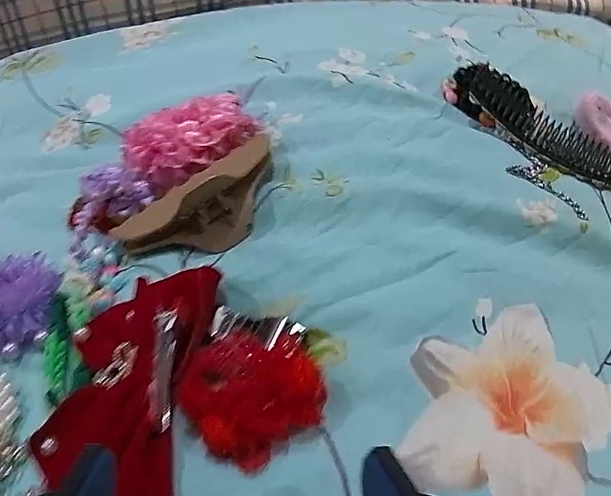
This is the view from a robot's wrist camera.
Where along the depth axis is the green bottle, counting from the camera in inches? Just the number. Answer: Green bottle not visible.
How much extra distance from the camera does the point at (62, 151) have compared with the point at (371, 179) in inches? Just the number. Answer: 3.5
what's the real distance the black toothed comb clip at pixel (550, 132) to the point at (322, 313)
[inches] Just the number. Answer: 8.6
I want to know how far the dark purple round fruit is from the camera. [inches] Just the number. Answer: Not in frame.
